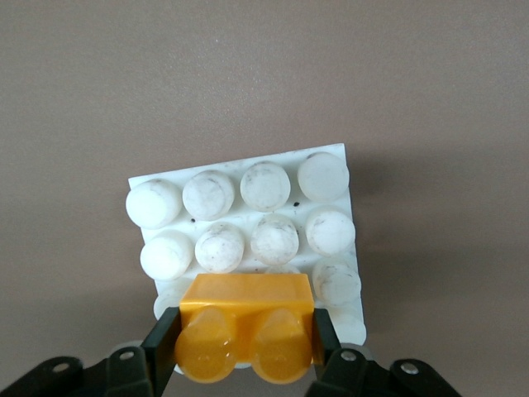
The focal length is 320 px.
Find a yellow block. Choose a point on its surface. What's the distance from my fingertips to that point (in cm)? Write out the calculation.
Where the fingertips would meet: at (246, 323), depth ≈ 16.4 cm
Yellow block: at (252, 318), depth ≈ 14.4 cm
Forward = object depth - fingertip depth = 14.4 - 16.4 = -2.0 cm
Right of the fingertips ≈ 0.4 cm
Down from the fingertips ≈ -1.0 cm
Total distance = sqrt(forward^2 + right^2 + down^2) = sqrt((-2.0)^2 + 0.4^2 + (-1.0)^2) = 2.3 cm
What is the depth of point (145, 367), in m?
0.105
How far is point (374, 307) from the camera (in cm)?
21.4
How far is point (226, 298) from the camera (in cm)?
14.8
